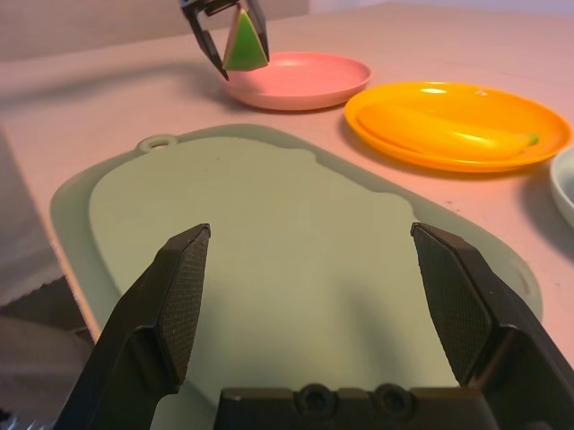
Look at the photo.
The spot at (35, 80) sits 49.0 centimetres from the camera.
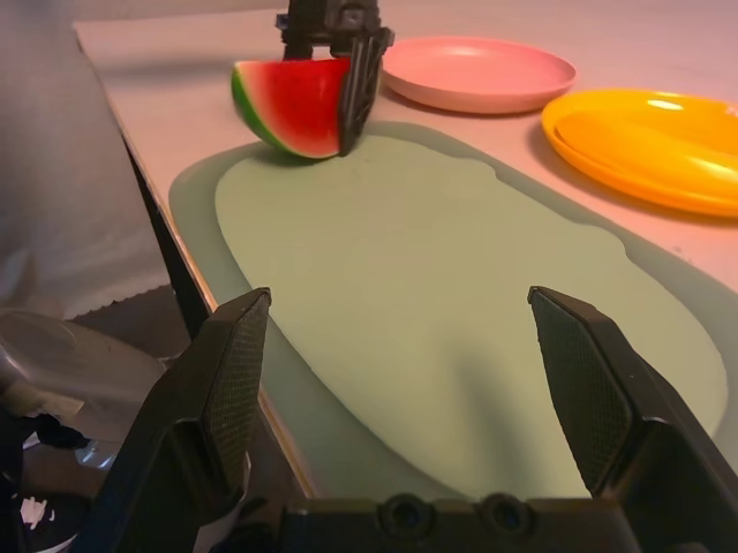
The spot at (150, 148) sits 31.7 centimetres from the camera.
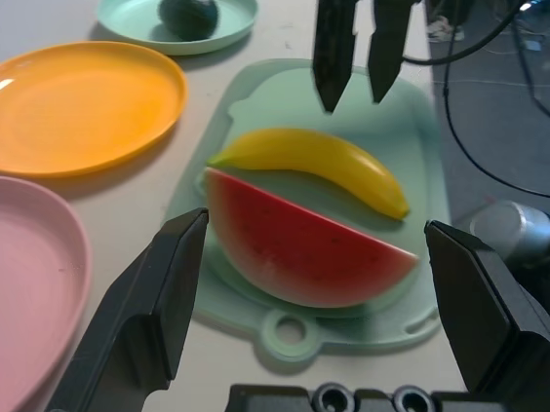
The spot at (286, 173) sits 33.0 centimetres from the camera.
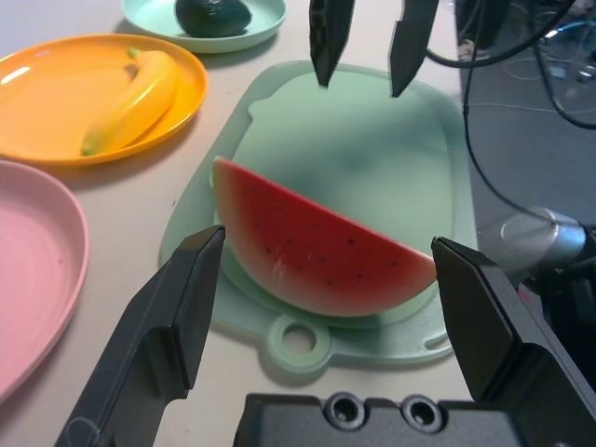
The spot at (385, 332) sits 21.7 centimetres from the camera.
